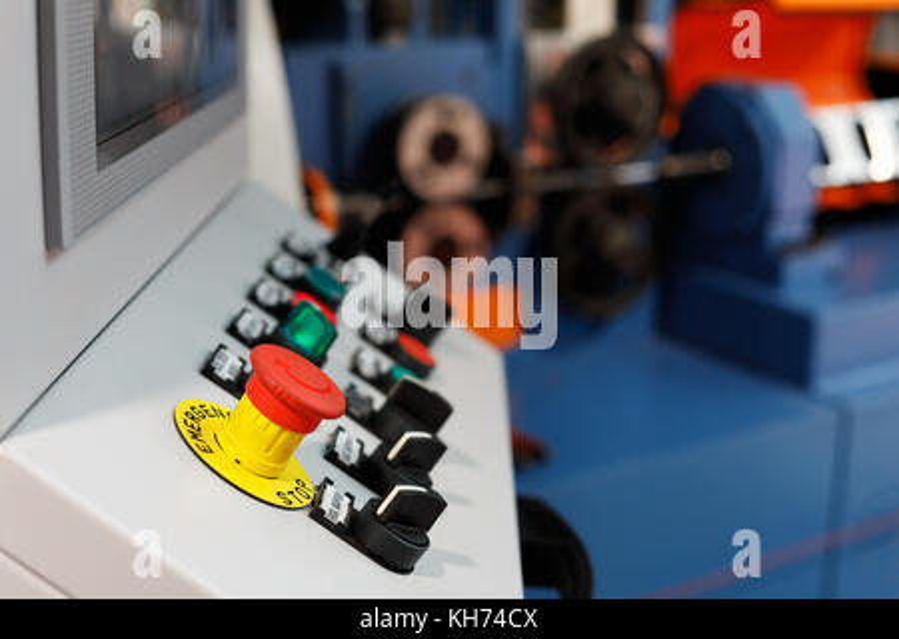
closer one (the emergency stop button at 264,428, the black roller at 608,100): the emergency stop button
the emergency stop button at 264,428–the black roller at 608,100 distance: 1.4m
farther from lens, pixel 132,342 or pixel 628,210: pixel 628,210
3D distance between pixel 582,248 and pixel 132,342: 1.4m
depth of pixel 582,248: 2.1m
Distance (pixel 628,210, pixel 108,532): 1.6m
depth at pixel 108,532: 0.6m
